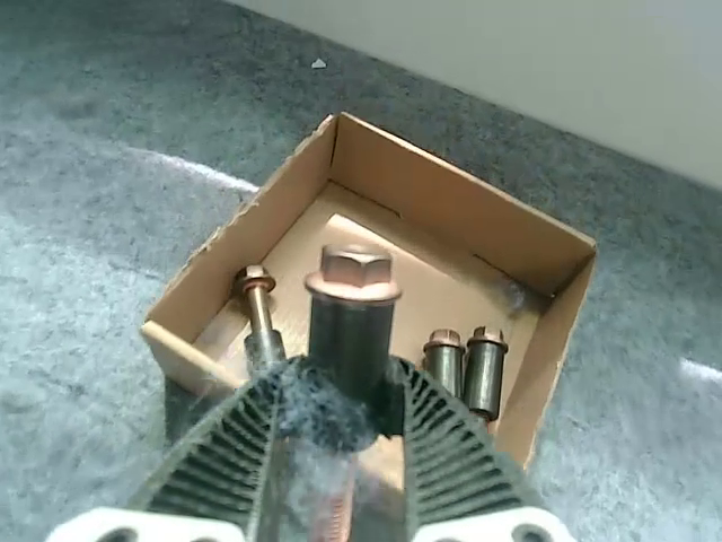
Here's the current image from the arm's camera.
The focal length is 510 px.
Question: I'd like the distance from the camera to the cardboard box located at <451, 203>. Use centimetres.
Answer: 28.0 cm

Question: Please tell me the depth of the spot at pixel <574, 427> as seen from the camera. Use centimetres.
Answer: 25.7 cm

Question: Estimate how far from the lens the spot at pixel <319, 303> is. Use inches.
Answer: 4.1 in

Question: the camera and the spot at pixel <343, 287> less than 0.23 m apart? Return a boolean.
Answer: true

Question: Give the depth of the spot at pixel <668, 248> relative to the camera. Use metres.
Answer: 0.335 m

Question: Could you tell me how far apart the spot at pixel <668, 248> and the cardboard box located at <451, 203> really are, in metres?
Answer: 0.161 m

